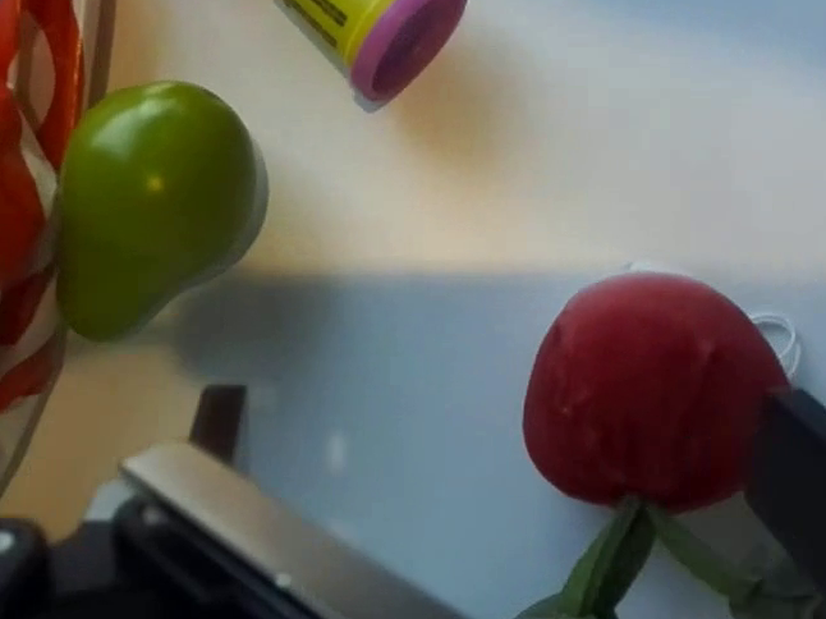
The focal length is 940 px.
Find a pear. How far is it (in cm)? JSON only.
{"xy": [156, 207], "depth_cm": 29.9}
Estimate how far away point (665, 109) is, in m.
0.329
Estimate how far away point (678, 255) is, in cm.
32.8
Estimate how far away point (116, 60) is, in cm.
35.4
